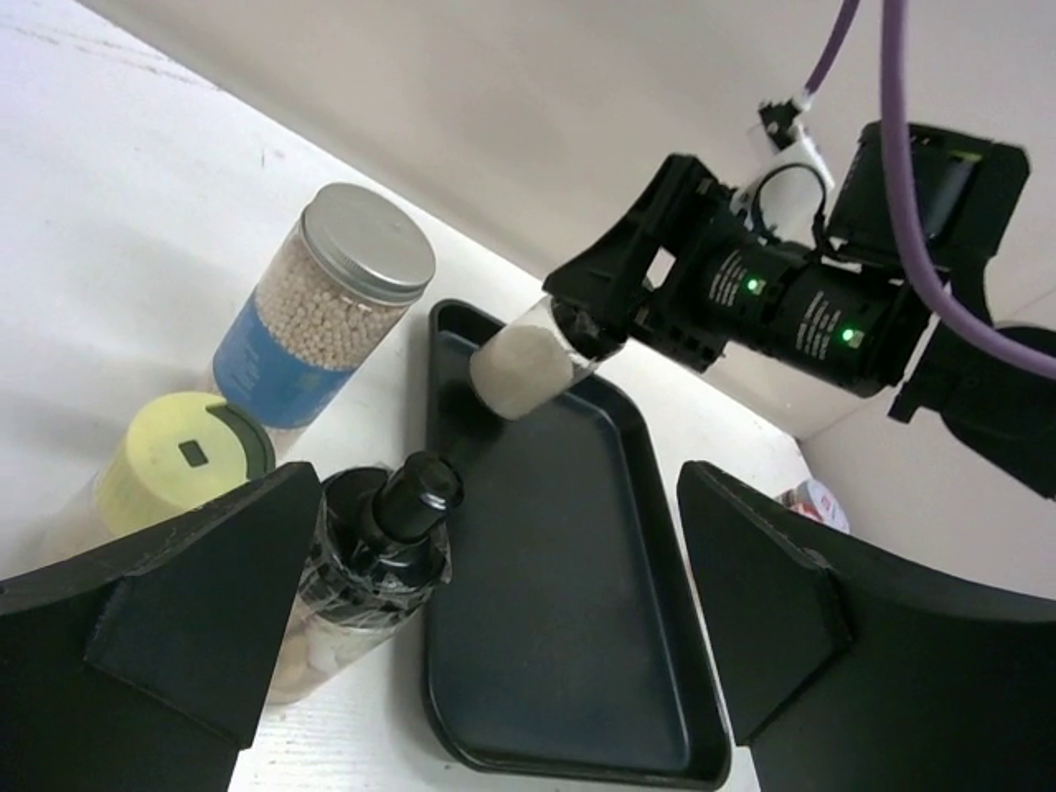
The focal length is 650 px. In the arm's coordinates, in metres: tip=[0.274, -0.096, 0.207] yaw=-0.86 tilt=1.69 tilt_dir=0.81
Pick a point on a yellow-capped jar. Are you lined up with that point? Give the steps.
Yellow-capped jar: pixel (179, 462)
Spot straight below the gripper: (191, 736)
Error right in the picture ≈ -0.057 m
Error up in the picture ≈ 0.037 m
Picture right, in the arm's axes = (cos(yaw), sin(yaw)) = (cos(-0.86), sin(-0.86)) = (0.652, -0.758)
Picture up, in the arm's axes = (-sin(yaw), cos(yaw)) = (0.758, 0.652)
Move = error right * picture right + error up * picture up = -0.057 * (0.652, -0.758) + 0.037 * (0.758, 0.652) = (-0.009, 0.067) m
Goal = tip + move = (0.274, -0.096) + (-0.009, 0.067) = (0.265, -0.029) m
Distance to move = sqrt((-0.009)^2 + 0.067^2) = 0.068 m
Lined up (within 0.02 m)? 0.068 >= 0.02, so no
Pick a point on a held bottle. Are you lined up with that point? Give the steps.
Held bottle: pixel (528, 360)
Spot straight below the gripper: (191, 736)
Error right in the picture ≈ 0.113 m
Error up in the picture ≈ 0.256 m
Picture right, in the arm's axes = (cos(yaw), sin(yaw)) = (cos(-0.86), sin(-0.86)) = (0.652, -0.758)
Picture up, in the arm's axes = (-sin(yaw), cos(yaw)) = (0.758, 0.652)
Move = error right * picture right + error up * picture up = 0.113 * (0.652, -0.758) + 0.256 * (0.758, 0.652) = (0.268, 0.081) m
Goal = tip + move = (0.274, -0.096) + (0.268, 0.081) = (0.542, -0.015) m
Distance to move = sqrt(0.268^2 + 0.081^2) = 0.280 m
Lined up (within 0.02 m)? 0.280 >= 0.02, so no
